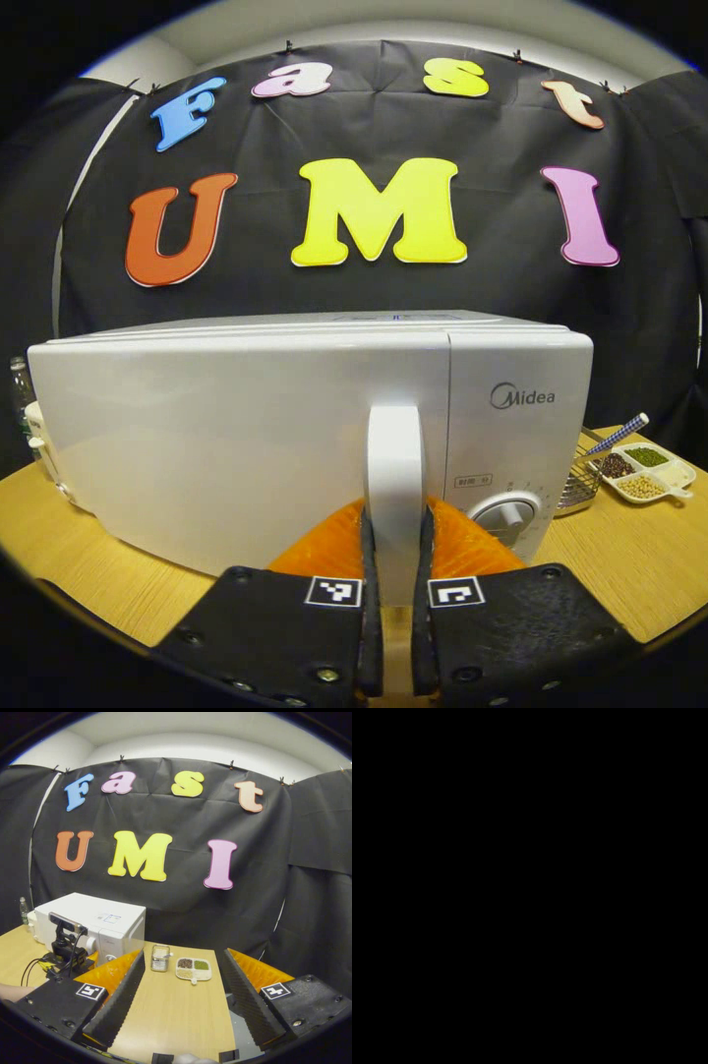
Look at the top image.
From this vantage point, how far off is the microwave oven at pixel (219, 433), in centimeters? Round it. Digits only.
14

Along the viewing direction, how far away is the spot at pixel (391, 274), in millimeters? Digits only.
572

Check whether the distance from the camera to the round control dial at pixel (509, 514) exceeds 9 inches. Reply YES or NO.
NO

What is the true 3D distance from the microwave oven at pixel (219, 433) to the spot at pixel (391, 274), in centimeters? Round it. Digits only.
50

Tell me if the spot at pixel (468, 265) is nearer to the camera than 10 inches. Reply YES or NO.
NO

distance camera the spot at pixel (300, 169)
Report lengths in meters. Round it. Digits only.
0.56

